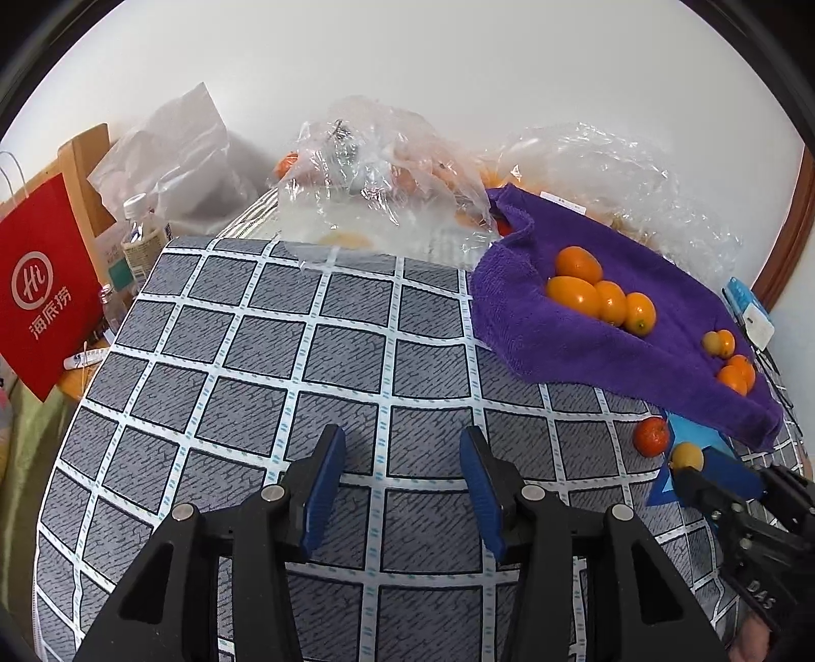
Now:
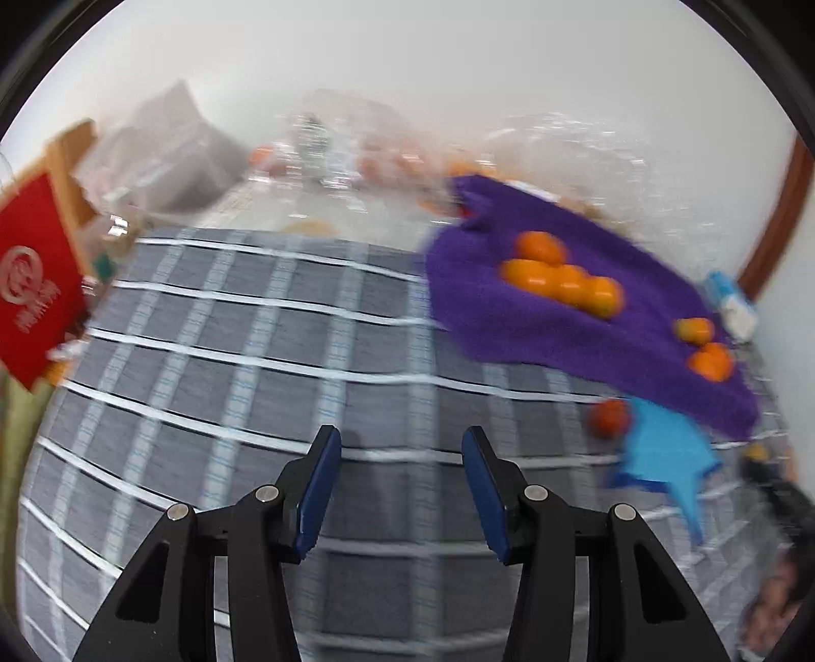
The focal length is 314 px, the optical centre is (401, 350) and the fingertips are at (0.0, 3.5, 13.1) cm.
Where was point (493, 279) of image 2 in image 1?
[539, 297]
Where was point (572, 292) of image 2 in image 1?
[610, 309]
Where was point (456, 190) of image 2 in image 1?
[491, 203]
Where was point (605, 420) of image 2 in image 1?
[644, 438]
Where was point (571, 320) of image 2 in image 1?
[611, 338]
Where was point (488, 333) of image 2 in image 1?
[536, 354]
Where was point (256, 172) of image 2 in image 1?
[284, 181]
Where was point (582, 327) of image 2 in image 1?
[622, 344]
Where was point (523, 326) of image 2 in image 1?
[568, 346]
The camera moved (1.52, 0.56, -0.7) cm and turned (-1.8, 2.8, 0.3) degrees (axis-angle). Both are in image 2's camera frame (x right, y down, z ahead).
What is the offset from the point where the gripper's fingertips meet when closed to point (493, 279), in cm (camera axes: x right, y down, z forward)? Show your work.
Match in image 1: (539, 297)
Lens distortion: too large to triangulate
Depth ≈ 15.6 cm
Right of the camera ≈ 4.8 cm
Down from the camera ≈ -3.7 cm
Offset = (right, down, depth) - fingertips = (4.8, -3.7, 15.6) - (0.0, 3.5, 13.1) = (4.8, -7.2, 2.5) cm
Is that point where the fingertips would close? no
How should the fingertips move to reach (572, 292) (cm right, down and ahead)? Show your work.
Match in image 1: (610, 309)
Lens distortion: too large to triangulate
Depth ≈ 19.5 cm
Right of the camera ≈ 12.1 cm
Down from the camera ≈ -4.1 cm
Offset = (right, down, depth) - fingertips = (12.1, -4.1, 19.5) - (0.0, 3.5, 13.1) = (12.1, -7.6, 6.4) cm
Is that point where the fingertips would close? no
